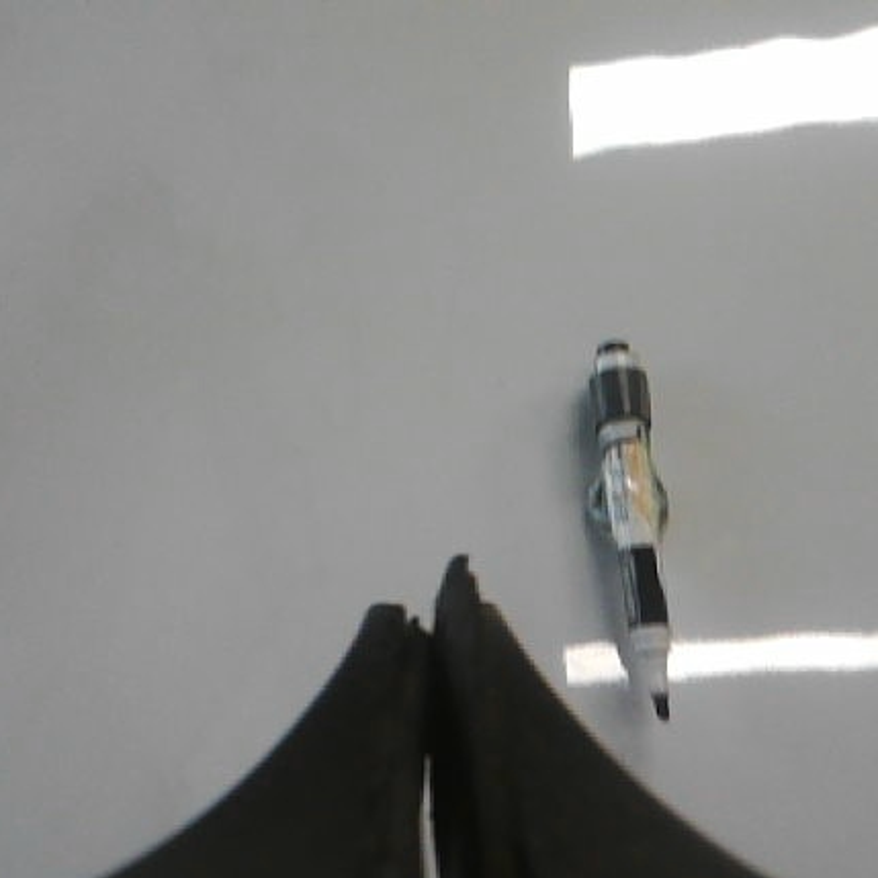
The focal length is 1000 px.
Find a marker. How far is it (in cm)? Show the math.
Pixel: (629, 500)
Opposite edges: (624, 342), (634, 682)
Size in the image = √((634 − 624)² + (682 − 342)²) = 340 px
Actual size ≈ 12.8 cm
Depth = focal length × actual size / size in the image = 1000 × 12.8 / 340 = 37.6 cm
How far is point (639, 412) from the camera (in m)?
0.376
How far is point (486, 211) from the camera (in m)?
0.428
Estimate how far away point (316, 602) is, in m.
0.385
